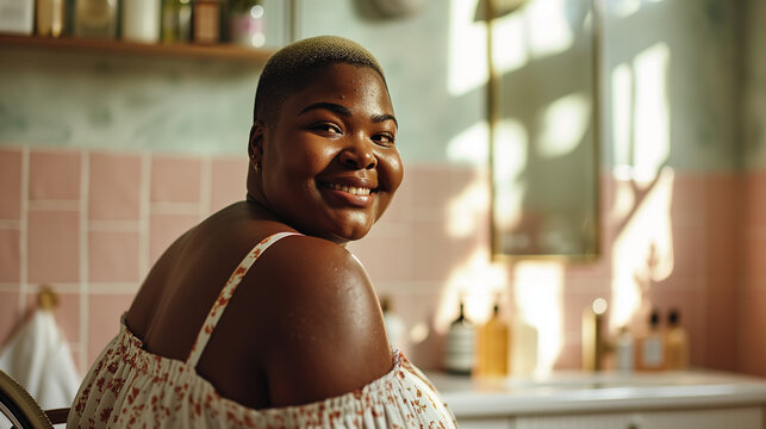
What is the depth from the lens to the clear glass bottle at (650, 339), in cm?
243.9
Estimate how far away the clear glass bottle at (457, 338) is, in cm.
228.1
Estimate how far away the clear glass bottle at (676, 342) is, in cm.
247.3
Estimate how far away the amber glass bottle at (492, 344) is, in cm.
235.0
